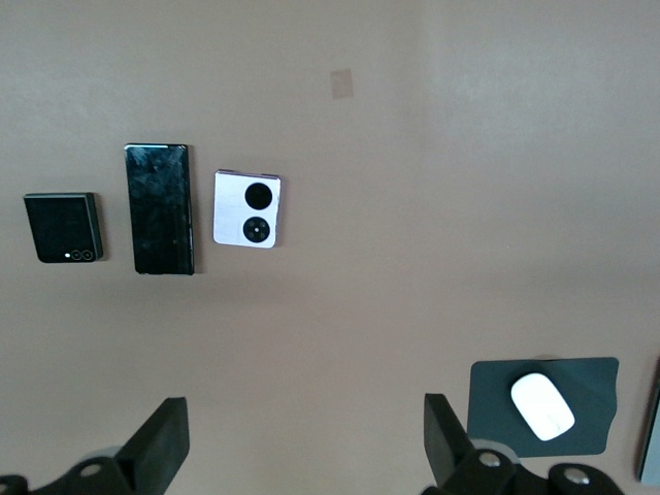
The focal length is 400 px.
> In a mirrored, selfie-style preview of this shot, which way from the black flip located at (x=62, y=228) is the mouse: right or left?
left
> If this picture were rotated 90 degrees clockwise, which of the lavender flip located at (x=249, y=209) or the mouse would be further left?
the mouse
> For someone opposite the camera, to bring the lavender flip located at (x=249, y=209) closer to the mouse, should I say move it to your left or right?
left
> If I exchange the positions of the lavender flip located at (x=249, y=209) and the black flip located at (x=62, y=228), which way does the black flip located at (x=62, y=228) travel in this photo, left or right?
right
